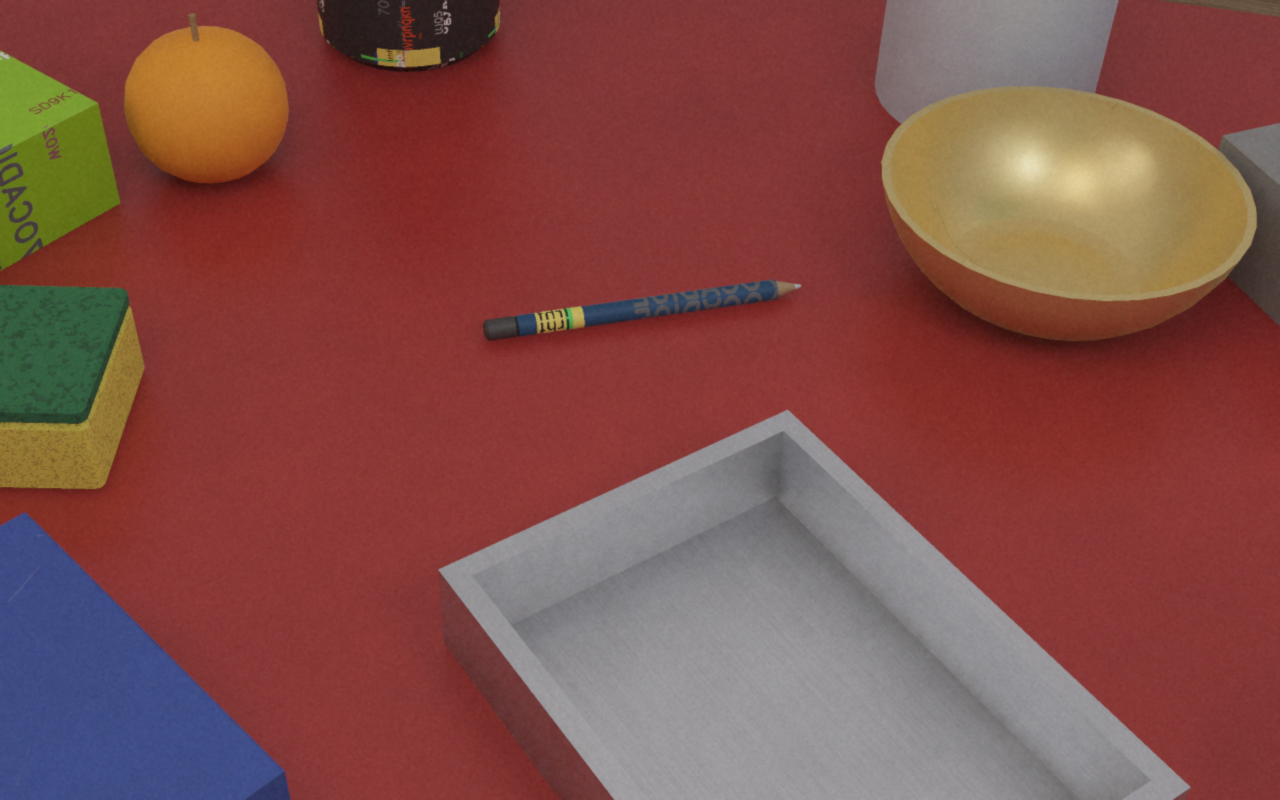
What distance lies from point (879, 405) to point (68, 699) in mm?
278

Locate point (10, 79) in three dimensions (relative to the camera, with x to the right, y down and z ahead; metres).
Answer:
(-0.230, -0.117, 0.596)

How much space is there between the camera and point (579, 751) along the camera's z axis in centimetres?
40.3

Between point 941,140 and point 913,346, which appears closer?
point 913,346

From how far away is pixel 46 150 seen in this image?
57.8cm

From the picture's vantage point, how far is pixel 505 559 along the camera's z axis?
449 mm

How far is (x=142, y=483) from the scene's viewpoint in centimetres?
51.0

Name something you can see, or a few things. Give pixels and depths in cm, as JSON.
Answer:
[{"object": "bowl", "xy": [1064, 210], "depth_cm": 62.1}]

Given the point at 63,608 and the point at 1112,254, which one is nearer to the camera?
the point at 63,608

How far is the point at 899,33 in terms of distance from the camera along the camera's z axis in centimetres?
65.8

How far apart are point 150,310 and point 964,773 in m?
0.320

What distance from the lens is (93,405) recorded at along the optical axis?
0.496 meters

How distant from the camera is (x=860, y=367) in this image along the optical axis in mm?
562

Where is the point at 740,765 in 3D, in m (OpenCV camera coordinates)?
(0.027, 0.098, 0.436)

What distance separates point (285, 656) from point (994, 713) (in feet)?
0.653

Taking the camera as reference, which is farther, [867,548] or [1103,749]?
[867,548]

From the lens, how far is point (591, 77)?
27.39 inches

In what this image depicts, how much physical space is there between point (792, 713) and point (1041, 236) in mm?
247
